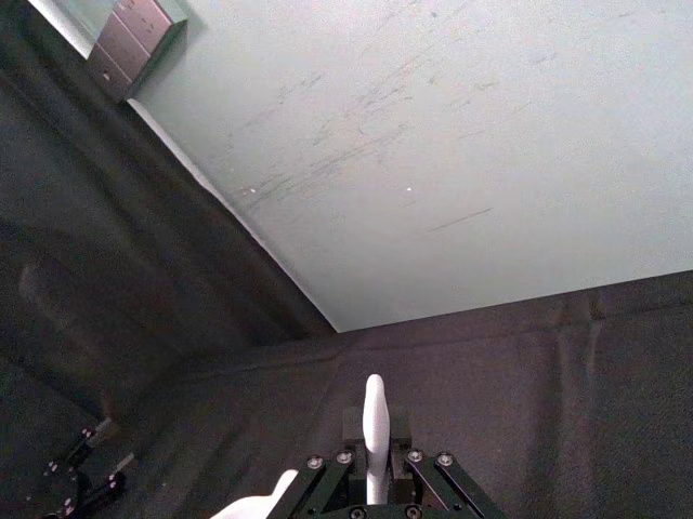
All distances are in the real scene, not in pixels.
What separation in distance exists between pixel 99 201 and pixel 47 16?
356 millimetres

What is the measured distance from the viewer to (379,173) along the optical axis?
0.764 meters

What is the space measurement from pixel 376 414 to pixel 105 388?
3.052 feet

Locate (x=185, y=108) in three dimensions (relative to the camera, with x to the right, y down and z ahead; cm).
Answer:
(-32.2, -30.7, 85.4)

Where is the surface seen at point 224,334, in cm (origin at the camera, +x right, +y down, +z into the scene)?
(-28.9, 17.7, 101.9)

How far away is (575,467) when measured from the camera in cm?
27.1

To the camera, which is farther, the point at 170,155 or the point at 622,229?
the point at 170,155

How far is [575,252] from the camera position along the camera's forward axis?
0.704m

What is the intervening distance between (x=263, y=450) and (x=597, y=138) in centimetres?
59.1

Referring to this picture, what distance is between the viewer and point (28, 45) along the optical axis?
804 mm

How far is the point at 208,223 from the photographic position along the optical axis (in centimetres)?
95.5

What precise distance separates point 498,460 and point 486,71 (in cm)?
49.8

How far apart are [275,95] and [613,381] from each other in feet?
2.176

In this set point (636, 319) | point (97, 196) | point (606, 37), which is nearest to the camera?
point (636, 319)

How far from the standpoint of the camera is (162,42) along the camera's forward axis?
0.733 m

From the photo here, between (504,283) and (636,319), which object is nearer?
(636,319)

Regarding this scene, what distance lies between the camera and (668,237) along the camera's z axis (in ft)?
2.055

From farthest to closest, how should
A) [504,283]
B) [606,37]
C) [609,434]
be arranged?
[504,283] → [606,37] → [609,434]

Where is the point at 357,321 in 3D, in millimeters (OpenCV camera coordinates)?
(30, 154, 1078)

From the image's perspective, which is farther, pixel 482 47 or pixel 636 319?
pixel 482 47

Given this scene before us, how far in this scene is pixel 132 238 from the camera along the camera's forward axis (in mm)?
911

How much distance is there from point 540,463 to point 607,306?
14.3 cm

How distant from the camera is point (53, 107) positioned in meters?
0.831
